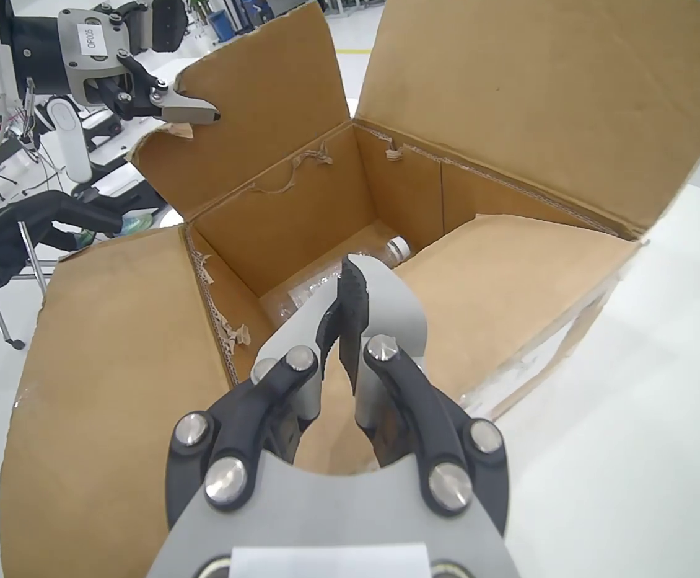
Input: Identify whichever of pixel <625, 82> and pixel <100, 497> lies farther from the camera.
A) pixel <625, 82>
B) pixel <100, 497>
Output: A) pixel <625, 82>
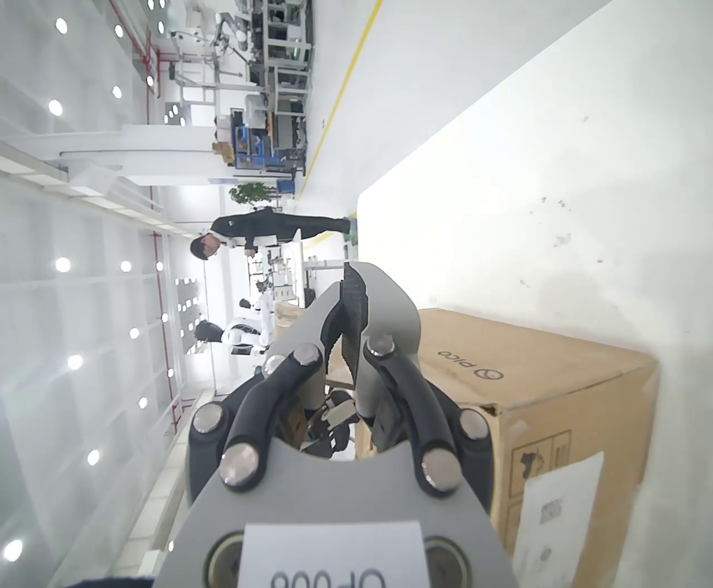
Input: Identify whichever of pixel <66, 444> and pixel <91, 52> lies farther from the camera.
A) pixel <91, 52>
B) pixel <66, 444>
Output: A) pixel <91, 52>
